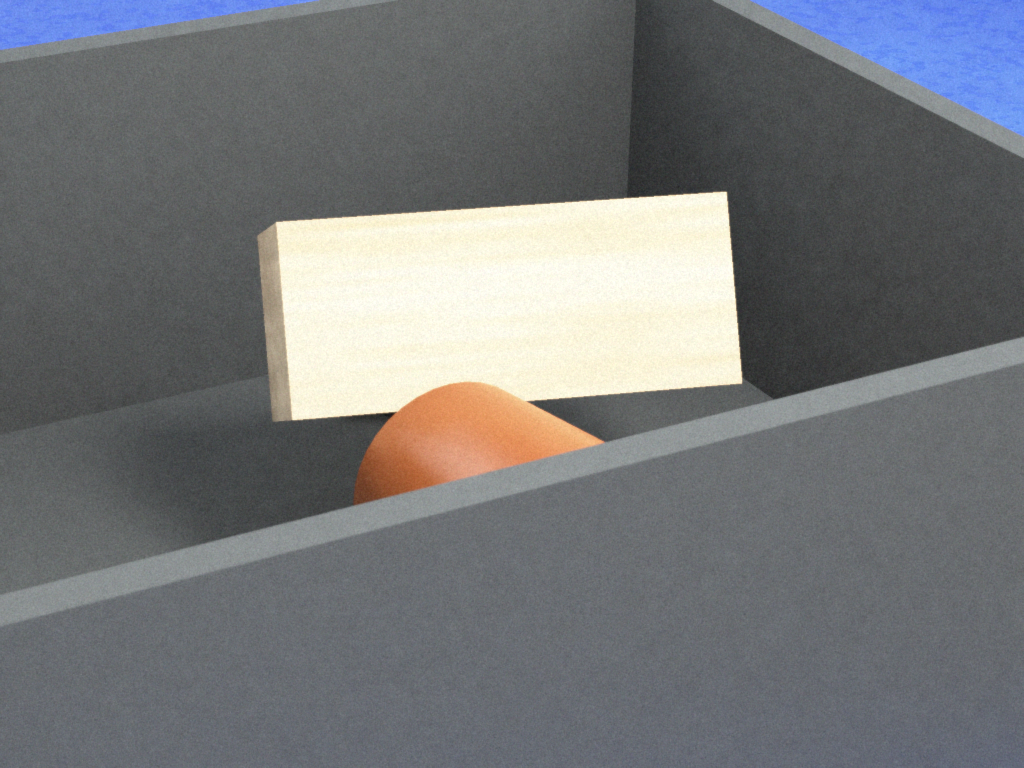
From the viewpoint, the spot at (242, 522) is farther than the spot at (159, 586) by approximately 26 cm.
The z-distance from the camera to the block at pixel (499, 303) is 72 cm.
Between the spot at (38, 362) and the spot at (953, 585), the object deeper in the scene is the spot at (38, 362).
